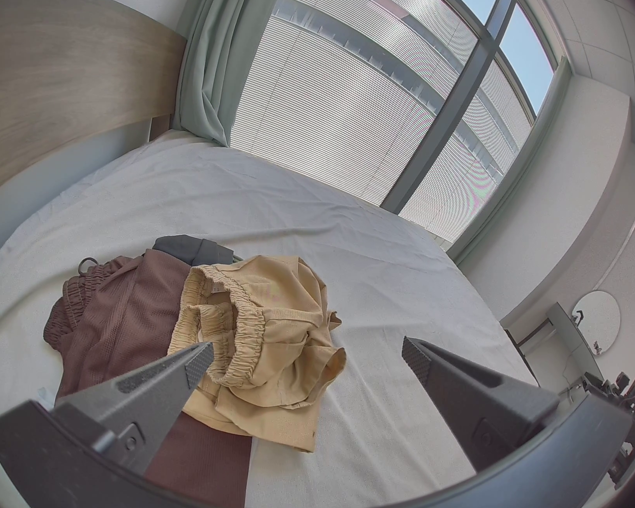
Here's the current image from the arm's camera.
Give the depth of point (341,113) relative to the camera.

It's roughly 105.3 centimeters from the lens.

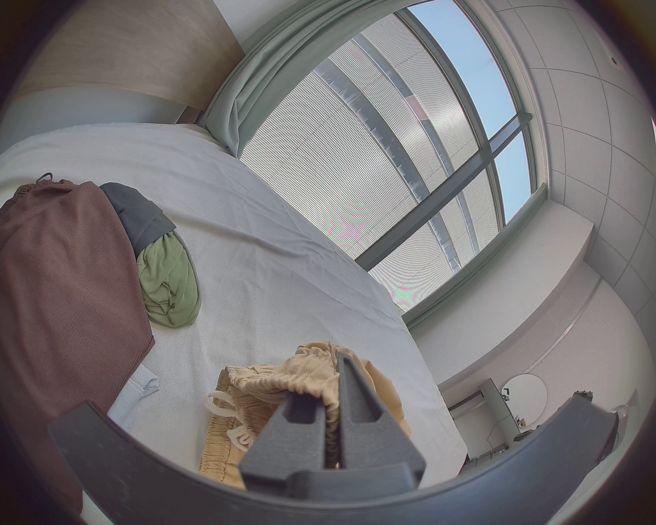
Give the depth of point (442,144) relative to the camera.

It's roughly 111.2 centimeters from the lens.

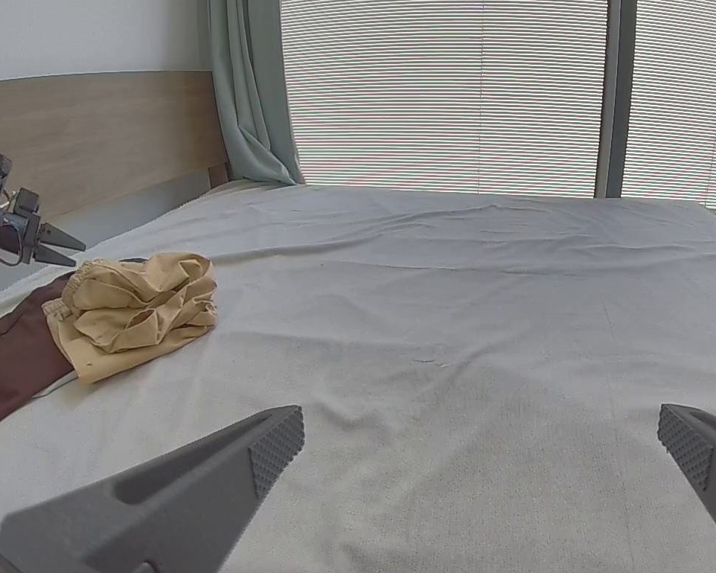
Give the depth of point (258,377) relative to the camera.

It's roughly 57.2 centimeters from the lens.

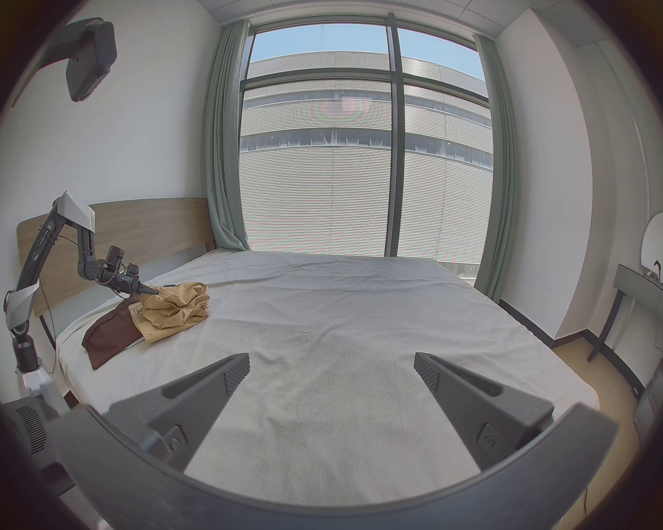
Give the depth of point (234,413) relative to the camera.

It's roughly 26.3 centimeters from the lens.

